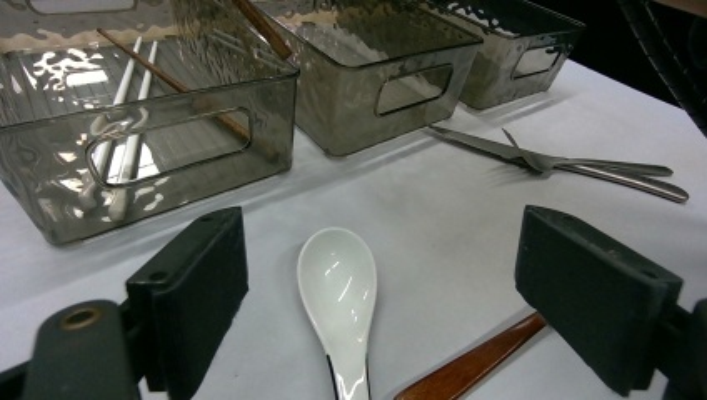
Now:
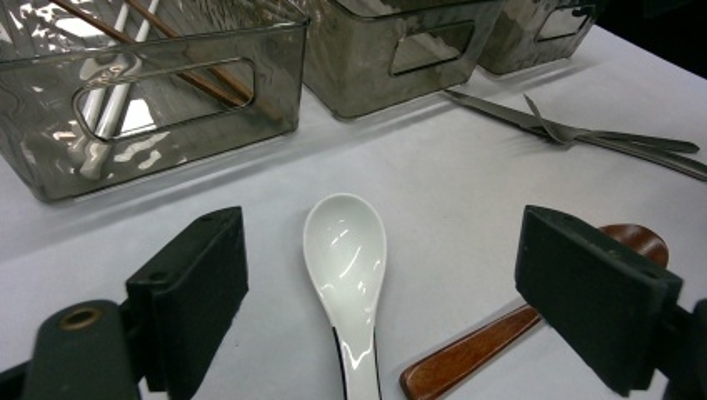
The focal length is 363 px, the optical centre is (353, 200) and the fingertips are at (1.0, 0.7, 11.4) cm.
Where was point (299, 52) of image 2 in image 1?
[291, 98]
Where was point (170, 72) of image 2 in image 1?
[174, 123]
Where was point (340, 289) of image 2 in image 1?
[334, 318]
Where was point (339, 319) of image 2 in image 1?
[333, 347]
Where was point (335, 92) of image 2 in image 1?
[326, 132]
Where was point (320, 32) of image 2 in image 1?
[310, 79]
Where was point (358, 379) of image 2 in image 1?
out of view
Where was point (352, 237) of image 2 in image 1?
[343, 269]
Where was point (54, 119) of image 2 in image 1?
[65, 169]
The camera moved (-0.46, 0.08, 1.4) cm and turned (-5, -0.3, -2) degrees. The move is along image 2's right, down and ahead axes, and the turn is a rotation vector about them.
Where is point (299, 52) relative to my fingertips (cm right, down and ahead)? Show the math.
Match in image 1: (291, 98)
Lens distortion: small, but the point shifts too little to triangulate reliably
Estimated depth ≈ 20.2 cm
Right of the camera = (x - centre x) · depth / focal length = (299 - 353) · 20.2 / 363 = -3.0 cm
Down from the camera = (y - centre y) · depth / focal length = (52 - 200) · 20.2 / 363 = -8.2 cm
Offset = (right, down, depth) - fingertips = (-3.0, -8.2, 20.2) - (1.0, 0.7, 11.4) = (-4.0, -8.9, 8.8) cm
Would closing now pinch that exact spot? no
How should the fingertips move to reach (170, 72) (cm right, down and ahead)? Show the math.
Match in image 1: (174, 123)
Lens distortion: small
With the camera's turn undone = (174, 123) rotated by (5, 0.3, 2) degrees = (176, 83)
Disparity in y = 83 - 72 = 11 px
Pixels from centre = 83 - 200 = -117 px
Depth = (focal length · move down - pixels from centre · move ahead) / disparity = (363 · 0.08 - (-117) · 1.4) / 11 = (29.04 - (-163.8)) / 11 = 192.84 / 11 = 17.5 cm
Right of the camera = (x - centre x) · depth / focal length = (170 - 353) · 17.5 / 363 = -8.8 cm
Down from the camera = (y - centre y) · depth / focal length = (72 - 200) · 17.5 / 363 = -6.2 cm
Offset = (right, down, depth) - fingertips = (-8.8, -6.2, 17.5) - (1.0, 0.7, 11.4) = (-9.8, -6.9, 6.1) cm
Would closing now pinch that exact spot? no
